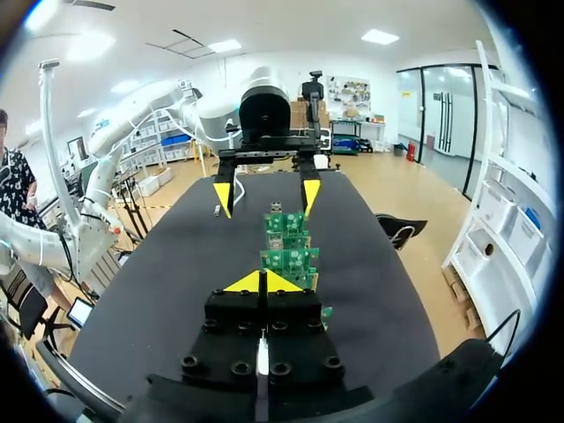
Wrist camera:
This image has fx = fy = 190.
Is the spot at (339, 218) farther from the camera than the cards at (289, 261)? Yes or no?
Yes.
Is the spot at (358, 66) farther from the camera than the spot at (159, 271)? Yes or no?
Yes.
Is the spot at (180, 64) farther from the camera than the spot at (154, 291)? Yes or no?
Yes.
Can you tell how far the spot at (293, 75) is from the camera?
About 3.4 m.
